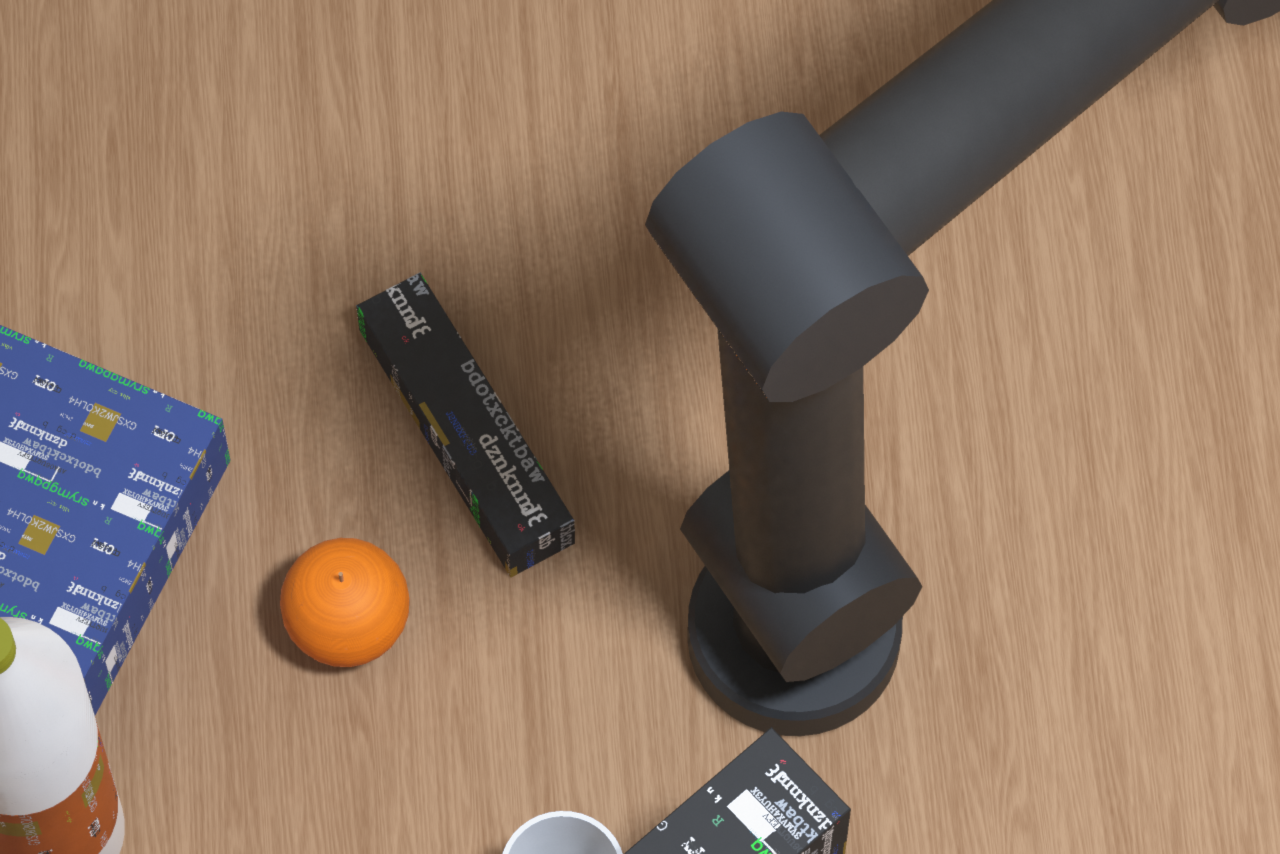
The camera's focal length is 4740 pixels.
Q: Tell me the distance between the camera and the box at (x=466, y=425). Measure in feet.
A: 9.4 ft
Q: Roughly how far is the box at (x=466, y=425) from point (x=820, y=586) in the actual scene? Measure in feet.
A: 1.0 ft
Q: Estimate depth: point (x=601, y=451). Measure in feet.
A: 9.5 ft
Q: Under 4 ft from the camera, point (x=820, y=586)? Write 1 for yes and 0 for no.
A: 0
Q: Measure the straight-line distance from point (x=116, y=411) to point (x=871, y=632). Measure in feet.
A: 1.6 ft
Q: Checking: how far is point (x=116, y=411) from my camera right now? Measure in feet.
A: 9.3 ft
Q: Point (x=330, y=607) is how far from the camera? Measure in feet.
A: 9.1 ft
Q: i need the depth for point (x=871, y=632)
Measure in feet.
A: 8.9 ft
